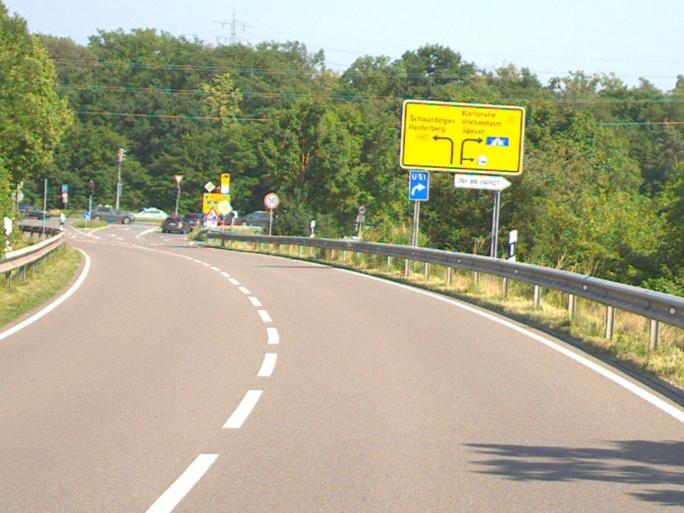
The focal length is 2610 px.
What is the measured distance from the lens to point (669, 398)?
2128 centimetres

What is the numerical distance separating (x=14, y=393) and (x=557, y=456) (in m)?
6.69

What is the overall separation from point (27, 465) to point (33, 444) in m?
1.27

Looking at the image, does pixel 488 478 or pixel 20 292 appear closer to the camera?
pixel 488 478

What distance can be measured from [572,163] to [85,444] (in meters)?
57.4

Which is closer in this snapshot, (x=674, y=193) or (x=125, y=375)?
(x=125, y=375)

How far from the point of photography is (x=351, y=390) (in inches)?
874

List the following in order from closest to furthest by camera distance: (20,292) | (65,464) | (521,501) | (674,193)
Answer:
(521,501)
(65,464)
(20,292)
(674,193)

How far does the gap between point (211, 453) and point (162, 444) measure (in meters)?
0.71

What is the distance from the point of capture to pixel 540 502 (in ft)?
45.5

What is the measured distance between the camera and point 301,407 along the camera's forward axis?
20233 millimetres

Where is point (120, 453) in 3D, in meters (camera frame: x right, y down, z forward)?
(-1.39, 1.23, 16.43)

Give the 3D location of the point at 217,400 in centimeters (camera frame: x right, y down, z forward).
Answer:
(-99, 114, 2089)

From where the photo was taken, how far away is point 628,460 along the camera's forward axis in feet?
52.9

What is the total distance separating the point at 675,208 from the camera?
61071 millimetres

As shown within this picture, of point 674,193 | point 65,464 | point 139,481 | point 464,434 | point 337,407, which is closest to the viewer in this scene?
point 139,481

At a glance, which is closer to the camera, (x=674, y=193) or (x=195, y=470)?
(x=195, y=470)

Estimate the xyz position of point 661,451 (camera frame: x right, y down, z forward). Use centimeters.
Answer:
(206, 125, 1675)

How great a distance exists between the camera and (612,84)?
6817 cm

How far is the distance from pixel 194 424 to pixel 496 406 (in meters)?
2.93

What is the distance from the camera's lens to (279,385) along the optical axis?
22.8 metres

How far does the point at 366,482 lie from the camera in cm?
1491

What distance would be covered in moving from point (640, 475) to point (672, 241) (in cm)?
4014
